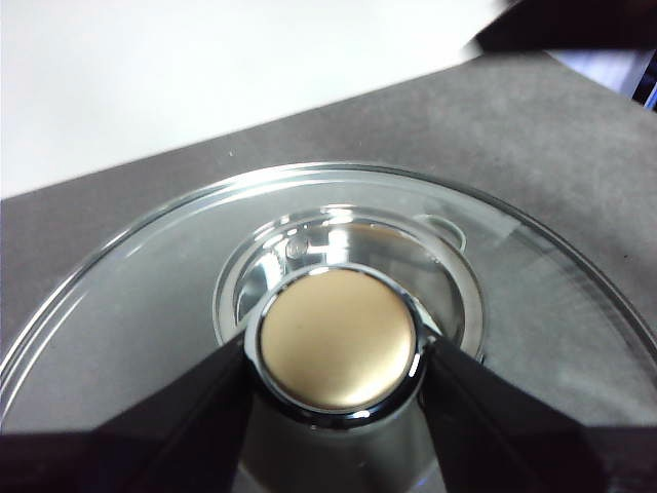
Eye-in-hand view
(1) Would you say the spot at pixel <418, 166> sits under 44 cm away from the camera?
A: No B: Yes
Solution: A
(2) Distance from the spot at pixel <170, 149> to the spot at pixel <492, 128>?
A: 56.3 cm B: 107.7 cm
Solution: A
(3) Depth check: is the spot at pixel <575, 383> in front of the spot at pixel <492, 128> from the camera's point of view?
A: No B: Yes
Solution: B
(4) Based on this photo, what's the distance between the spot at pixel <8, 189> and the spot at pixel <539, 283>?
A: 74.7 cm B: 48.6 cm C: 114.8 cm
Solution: A
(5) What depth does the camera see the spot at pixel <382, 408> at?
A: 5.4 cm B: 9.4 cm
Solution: B
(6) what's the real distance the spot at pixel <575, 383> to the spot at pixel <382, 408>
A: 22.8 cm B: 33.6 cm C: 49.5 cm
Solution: C
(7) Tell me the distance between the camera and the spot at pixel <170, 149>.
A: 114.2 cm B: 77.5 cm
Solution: B
